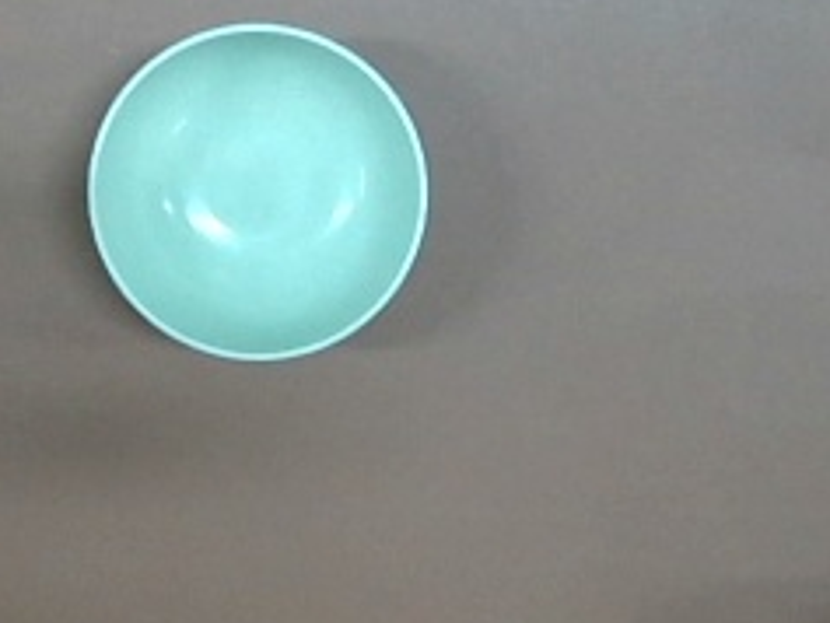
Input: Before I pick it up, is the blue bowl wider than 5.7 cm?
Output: Yes
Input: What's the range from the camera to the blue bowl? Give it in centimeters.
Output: 58.3 cm
